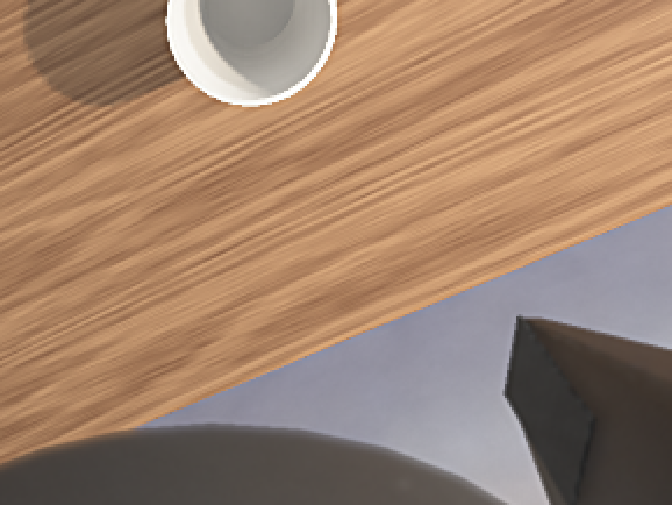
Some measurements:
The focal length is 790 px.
Q: Of the point at (249,89) and the point at (408,91), which sits deeper in the scene?
A: point at (408,91)
Q: How far does the cup located at (252,19) lie from the point of view of this shot? (in cm)
A: 45.1
Q: how far away is the point at (63,245) from the camera in this shot
(in cm)
A: 50.1
